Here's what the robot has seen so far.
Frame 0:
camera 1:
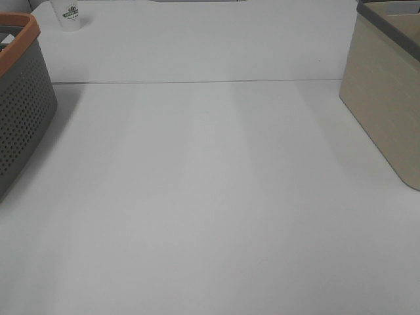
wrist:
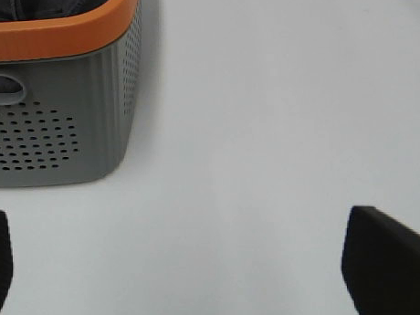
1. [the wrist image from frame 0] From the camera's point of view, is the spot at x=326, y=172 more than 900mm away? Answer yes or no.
no
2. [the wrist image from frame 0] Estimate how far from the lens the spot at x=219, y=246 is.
around 401mm
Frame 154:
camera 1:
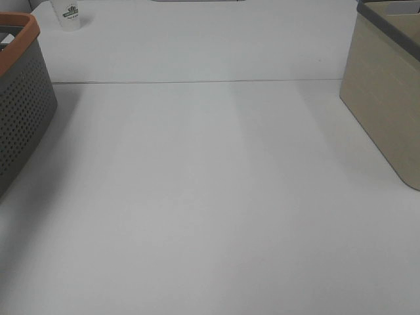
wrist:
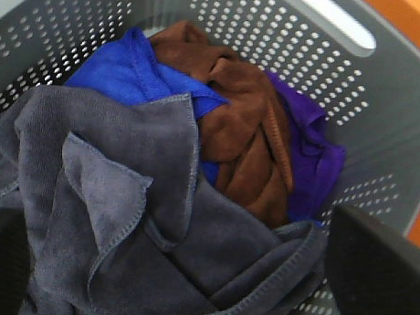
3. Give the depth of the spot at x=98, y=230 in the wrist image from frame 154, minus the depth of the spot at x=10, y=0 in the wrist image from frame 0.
-118mm
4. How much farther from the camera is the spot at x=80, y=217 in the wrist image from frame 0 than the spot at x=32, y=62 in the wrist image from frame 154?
78mm
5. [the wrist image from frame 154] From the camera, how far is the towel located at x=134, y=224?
around 257mm
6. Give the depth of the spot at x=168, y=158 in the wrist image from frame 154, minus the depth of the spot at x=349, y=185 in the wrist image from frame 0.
-133mm
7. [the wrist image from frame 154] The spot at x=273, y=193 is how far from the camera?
around 336mm
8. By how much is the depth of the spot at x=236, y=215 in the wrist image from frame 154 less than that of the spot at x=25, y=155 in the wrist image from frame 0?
53mm
